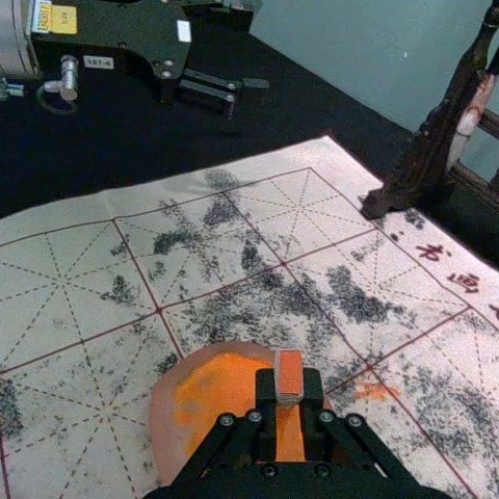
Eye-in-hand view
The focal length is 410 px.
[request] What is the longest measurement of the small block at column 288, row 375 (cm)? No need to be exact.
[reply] approx. 2 cm
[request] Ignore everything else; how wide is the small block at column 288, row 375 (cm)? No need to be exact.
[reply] approx. 1 cm
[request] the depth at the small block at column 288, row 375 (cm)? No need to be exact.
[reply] approx. 15 cm
